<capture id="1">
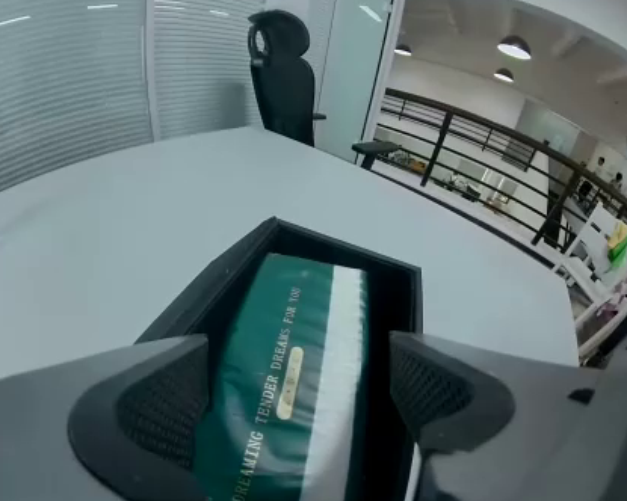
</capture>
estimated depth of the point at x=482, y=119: 173.9 cm.
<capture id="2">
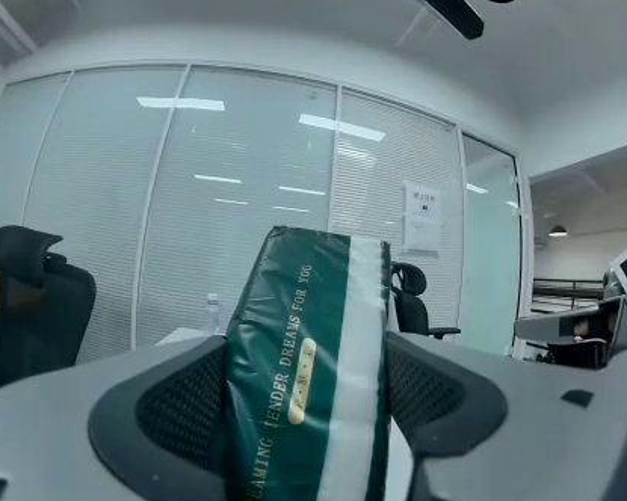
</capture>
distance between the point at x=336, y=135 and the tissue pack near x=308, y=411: 156.5 cm.
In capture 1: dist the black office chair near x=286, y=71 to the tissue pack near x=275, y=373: 81.6 cm.
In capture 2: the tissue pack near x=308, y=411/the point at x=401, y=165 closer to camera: The tissue pack near x=308, y=411.
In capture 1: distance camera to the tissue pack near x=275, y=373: 9.4 cm.
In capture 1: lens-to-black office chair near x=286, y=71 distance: 60.5 cm.
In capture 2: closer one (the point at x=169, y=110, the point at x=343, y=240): The point at x=343, y=240.
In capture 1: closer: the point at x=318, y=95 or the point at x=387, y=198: The point at x=387, y=198.
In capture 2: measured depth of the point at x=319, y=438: 6.9 cm.
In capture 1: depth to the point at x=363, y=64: 157.4 cm.
